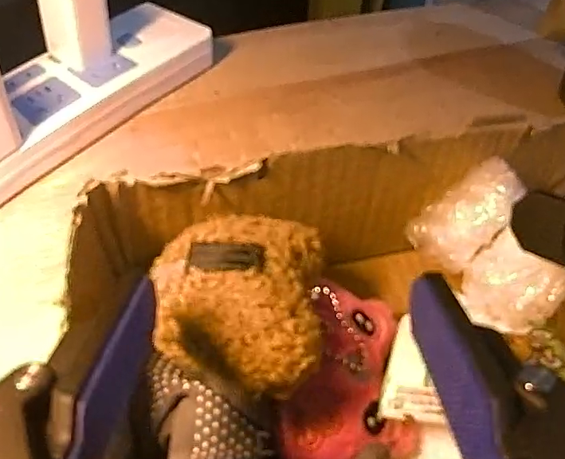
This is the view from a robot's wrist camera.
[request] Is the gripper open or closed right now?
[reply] The gripper is open.
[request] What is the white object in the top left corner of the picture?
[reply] It is a white power strip with something plugged into it.
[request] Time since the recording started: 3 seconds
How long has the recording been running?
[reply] 3 seconds
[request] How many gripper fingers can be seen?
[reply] Two fingers
[request] Let me know the depth of pixel 381,135.
[reply] 28.5 centimetres.
[request] Give me the depth of the torn brown cardboard box at 203,194.
[reply] 16.9 centimetres.
[request] What's the camera's distance to the curly brown plush toy at 243,306?
[reply] 13.7 centimetres.
